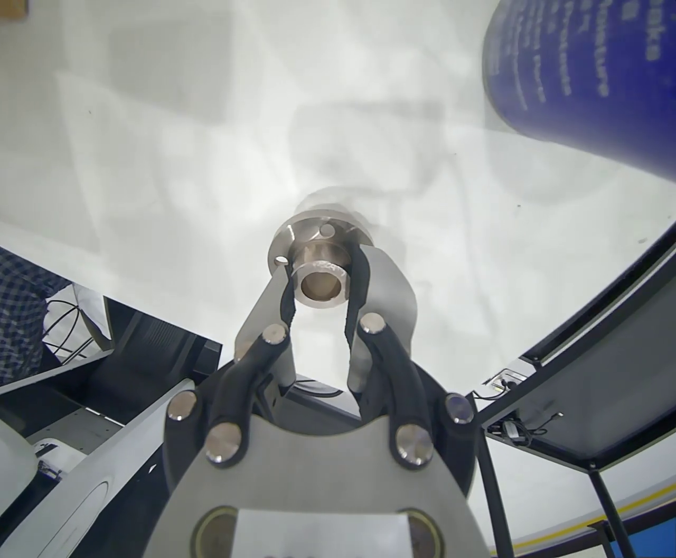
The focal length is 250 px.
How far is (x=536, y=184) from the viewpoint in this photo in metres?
0.11

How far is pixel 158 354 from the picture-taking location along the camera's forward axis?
0.57m

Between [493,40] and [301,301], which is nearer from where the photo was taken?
[493,40]

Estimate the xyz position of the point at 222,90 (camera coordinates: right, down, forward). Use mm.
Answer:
(-49, -84, 116)

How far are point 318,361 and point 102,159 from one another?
20.6 cm

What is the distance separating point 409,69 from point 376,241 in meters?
0.08

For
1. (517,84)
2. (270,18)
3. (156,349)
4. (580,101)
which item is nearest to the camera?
(580,101)

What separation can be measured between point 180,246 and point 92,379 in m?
0.61

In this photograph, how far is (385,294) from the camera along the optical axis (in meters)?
0.10

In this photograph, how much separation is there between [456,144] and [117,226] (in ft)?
0.72

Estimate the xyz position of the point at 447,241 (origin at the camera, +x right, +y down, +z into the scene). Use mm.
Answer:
(66, -14, 135)

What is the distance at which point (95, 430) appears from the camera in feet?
1.57

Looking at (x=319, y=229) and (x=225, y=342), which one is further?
(x=225, y=342)

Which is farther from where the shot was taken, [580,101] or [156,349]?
[156,349]

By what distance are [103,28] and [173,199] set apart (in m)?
0.09

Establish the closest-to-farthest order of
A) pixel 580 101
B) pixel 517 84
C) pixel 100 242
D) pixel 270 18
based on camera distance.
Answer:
1. pixel 580 101
2. pixel 517 84
3. pixel 270 18
4. pixel 100 242

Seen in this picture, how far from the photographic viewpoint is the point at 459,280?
0.15 m

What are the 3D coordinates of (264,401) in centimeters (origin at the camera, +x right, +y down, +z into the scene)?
(-1.9, 4.1, 7.5)

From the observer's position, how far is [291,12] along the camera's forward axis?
0.10 m

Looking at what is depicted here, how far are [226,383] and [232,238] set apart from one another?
0.351ft

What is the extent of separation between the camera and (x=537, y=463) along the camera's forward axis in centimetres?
127.1

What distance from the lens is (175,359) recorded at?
577 mm

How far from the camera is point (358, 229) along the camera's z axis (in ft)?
0.42
